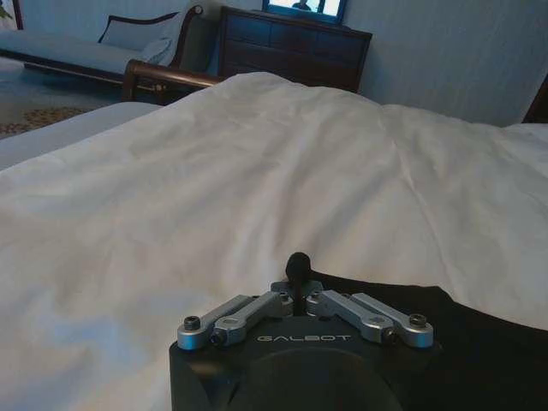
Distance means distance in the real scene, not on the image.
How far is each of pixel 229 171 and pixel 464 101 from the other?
328.4 centimetres

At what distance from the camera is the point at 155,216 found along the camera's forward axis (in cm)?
32.9

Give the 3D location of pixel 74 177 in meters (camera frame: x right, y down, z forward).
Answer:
(-0.206, -0.033, 0.344)

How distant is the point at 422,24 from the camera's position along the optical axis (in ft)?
9.296

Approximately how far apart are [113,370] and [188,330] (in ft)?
0.288

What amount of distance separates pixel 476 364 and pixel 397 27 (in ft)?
10.670

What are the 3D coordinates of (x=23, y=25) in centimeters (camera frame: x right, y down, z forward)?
(-246.7, -181.1, 329.0)

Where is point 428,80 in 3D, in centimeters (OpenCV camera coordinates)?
(137.5, -116.7, 301.4)

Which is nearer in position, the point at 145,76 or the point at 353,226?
the point at 353,226

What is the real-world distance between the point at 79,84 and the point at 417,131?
11.055 ft

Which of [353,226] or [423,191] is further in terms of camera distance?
[423,191]

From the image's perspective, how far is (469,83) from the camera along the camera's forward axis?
2975 millimetres

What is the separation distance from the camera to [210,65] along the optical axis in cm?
306.0

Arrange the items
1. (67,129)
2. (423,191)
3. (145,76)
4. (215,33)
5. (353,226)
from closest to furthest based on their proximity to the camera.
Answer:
(353,226) < (423,191) < (67,129) < (145,76) < (215,33)

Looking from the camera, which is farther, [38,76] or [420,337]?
[38,76]

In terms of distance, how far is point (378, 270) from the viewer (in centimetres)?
31.9

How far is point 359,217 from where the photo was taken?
40.0cm

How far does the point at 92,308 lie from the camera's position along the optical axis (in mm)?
218

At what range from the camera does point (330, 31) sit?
2528 millimetres

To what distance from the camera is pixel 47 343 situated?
190 mm

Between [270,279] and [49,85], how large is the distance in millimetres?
3591

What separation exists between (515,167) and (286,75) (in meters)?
2.244

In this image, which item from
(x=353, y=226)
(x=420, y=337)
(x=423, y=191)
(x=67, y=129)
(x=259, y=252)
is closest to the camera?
(x=420, y=337)
